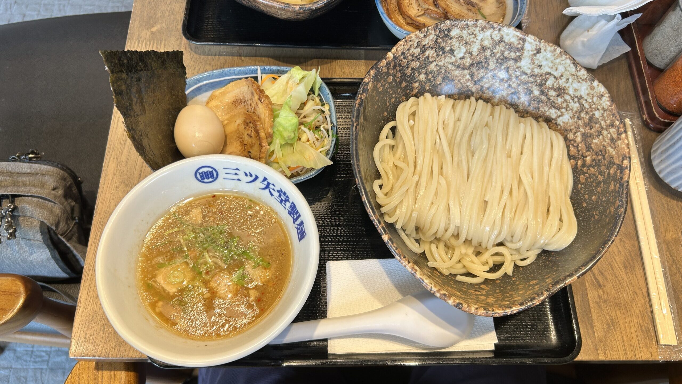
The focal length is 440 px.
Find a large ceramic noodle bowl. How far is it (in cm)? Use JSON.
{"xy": [488, 163], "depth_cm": 39.7}
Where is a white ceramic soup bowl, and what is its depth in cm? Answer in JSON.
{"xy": [154, 208], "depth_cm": 34.6}
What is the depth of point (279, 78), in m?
0.452
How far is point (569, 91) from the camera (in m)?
0.401
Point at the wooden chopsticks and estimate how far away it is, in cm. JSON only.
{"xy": [649, 249], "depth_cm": 42.5}
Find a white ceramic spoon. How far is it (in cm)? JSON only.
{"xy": [392, 321], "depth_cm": 36.0}
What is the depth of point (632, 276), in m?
0.420
